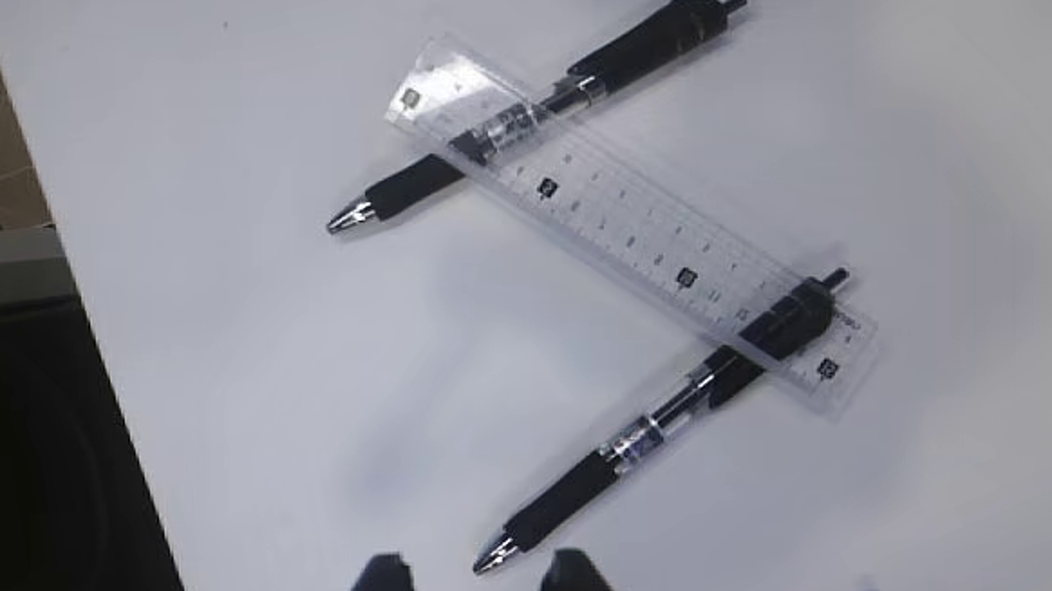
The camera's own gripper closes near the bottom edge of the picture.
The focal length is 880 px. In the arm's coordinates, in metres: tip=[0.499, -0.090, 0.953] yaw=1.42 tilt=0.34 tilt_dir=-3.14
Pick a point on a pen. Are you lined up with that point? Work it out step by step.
Pen: pixel (391, 196)
Going straight down, the gripper lands at: (488, 424)
Gap right in the picture ≈ -0.030 m
Gap up in the picture ≈ 0.072 m
Picture right, in the arm's axes = (cos(yaw), sin(yaw)) = (cos(1.42), sin(1.42)) = (0.150, 0.989)
Picture up, in the arm's axes = (-sin(yaw), cos(yaw)) = (-0.989, 0.150)
Move = gap right · picture right + gap up · picture up = -0.030 · (0.150, 0.989) + 0.072 · (-0.989, 0.150) = (-0.076, -0.019) m
New position = tip + move = (0.499, -0.090) + (-0.076, -0.019) = (0.423, -0.109) m
Distance to move = √((-0.076)² + (-0.019)²) = 0.078 m
Lined up (within 0.02 m)? 0.078 ≥ 0.02, so no
